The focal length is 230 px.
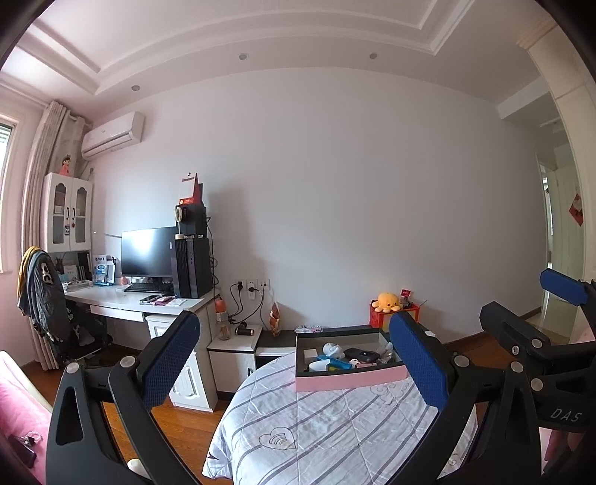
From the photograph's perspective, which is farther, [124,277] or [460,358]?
[124,277]

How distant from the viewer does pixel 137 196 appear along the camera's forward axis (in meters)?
1.634

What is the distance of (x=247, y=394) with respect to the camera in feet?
1.481

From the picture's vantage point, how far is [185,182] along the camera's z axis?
4.501ft

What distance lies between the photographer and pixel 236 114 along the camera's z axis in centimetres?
161.4

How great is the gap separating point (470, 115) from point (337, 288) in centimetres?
226.9

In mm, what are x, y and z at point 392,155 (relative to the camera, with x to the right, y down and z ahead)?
(788, -713, 1595)

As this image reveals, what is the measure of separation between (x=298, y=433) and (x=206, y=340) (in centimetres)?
110.3

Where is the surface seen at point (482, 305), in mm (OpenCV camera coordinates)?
(1828, 573, 1590)

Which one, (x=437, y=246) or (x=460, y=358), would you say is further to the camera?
(x=437, y=246)

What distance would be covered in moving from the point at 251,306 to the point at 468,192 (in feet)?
6.856

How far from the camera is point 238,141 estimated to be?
63.57 inches

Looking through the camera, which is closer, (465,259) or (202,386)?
(202,386)

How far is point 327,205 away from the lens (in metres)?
1.606

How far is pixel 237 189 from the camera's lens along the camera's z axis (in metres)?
1.614

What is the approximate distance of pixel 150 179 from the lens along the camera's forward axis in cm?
163.2

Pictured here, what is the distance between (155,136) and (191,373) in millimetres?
1910

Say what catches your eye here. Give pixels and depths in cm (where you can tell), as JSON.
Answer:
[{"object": "pink-sided box", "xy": [348, 380], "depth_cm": 46.4}, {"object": "jacket-draped chair", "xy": [41, 298]}, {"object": "striped white quilt", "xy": [335, 429], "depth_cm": 32.4}]
